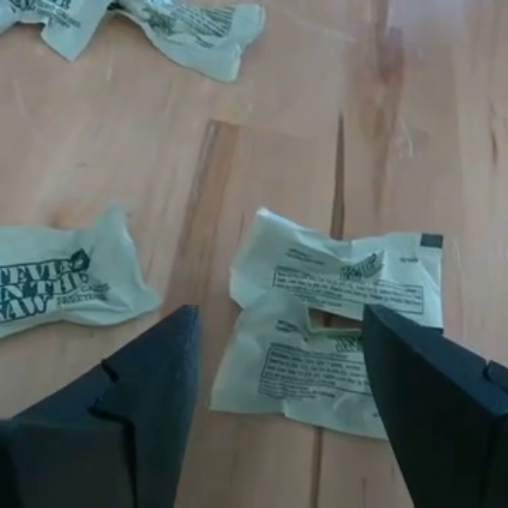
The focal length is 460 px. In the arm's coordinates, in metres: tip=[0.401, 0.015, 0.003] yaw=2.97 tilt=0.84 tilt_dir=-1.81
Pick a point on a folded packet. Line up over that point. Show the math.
Folded packet: pixel (329, 373)
Spot straight below the gripper: (292, 330)
Offset right in the image ~ 0.010 m
Offset up in the image ~ -0.009 m
Image right, in the arm's axes = (cos(yaw), sin(yaw)) = (cos(2.97), sin(2.97)) = (-0.985, 0.171)
Image up, in the arm's axes = (-sin(yaw), cos(yaw)) = (-0.171, -0.985)
Move = offset right * image right + offset up * image up = 0.010 * (-0.985, 0.171) + (-0.009) * (-0.171, -0.985) = (-0.008, 0.011) m
Goal = tip + move = (0.401, 0.015) + (-0.008, 0.011) = (0.393, 0.026) m
Length of the move = sqrt((-0.008)**2 + 0.011**2) = 0.014 m
Already lined up (within 0.02 m)? 0.014 < 0.02, so yes
